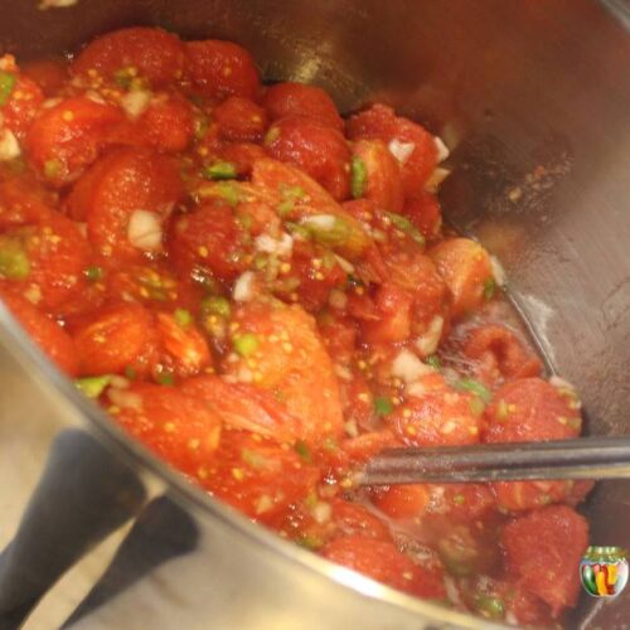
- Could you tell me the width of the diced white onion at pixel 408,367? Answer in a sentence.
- For the diced white onion at pixel 408,367, the width is 0.4 inches.
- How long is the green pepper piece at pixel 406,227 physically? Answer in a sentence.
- The estimated length of the green pepper piece at pixel 406,227 is 0.7 inches.
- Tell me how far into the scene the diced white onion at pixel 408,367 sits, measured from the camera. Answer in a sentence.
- The range from the camera to the diced white onion at pixel 408,367 is 18.6 inches.
